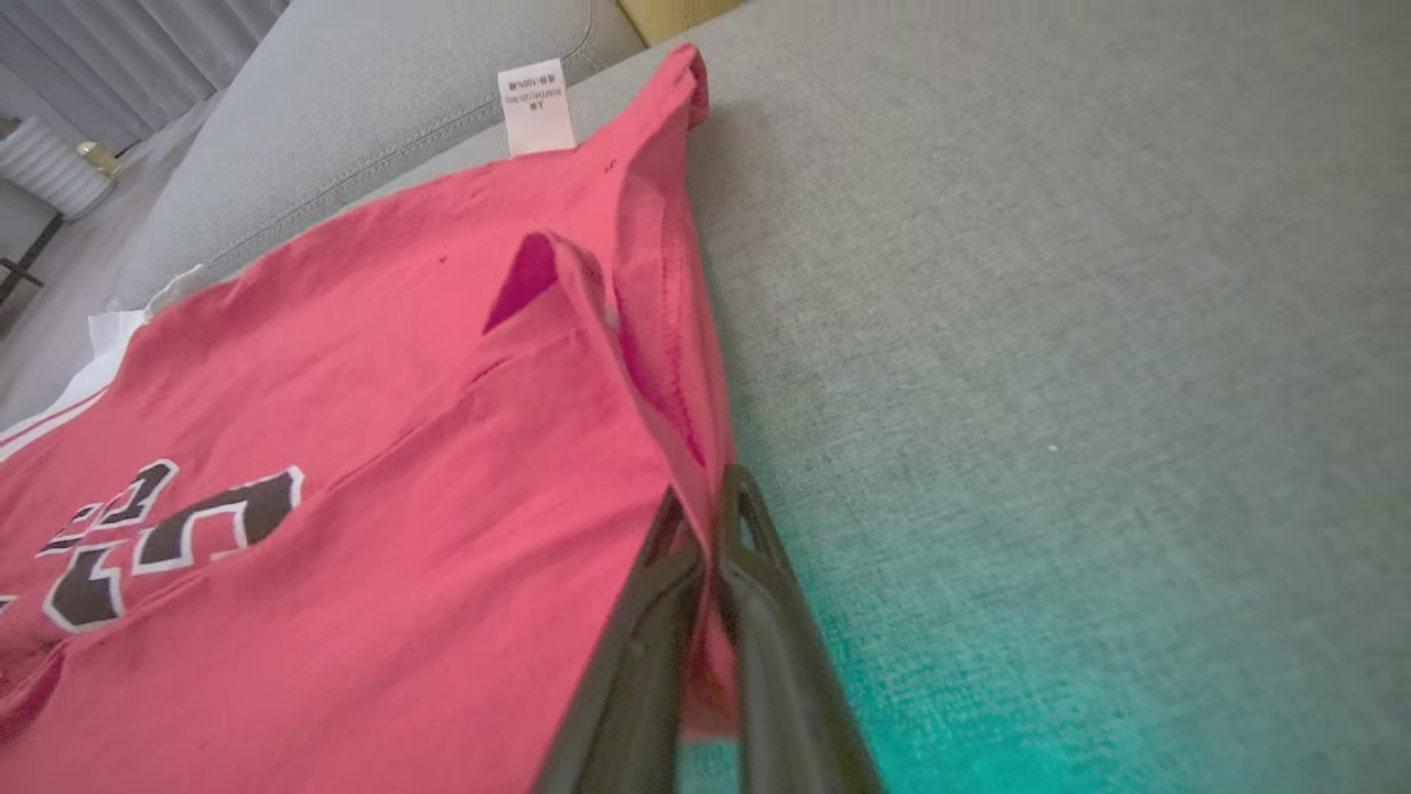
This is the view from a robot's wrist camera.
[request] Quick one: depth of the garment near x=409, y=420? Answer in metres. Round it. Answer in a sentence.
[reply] The z-distance from the camera to the garment near x=409, y=420 is 0.14 m.
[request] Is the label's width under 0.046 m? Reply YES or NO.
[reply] YES.
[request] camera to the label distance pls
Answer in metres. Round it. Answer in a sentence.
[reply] From the viewpoint of this photo, the label is 0.21 m away.
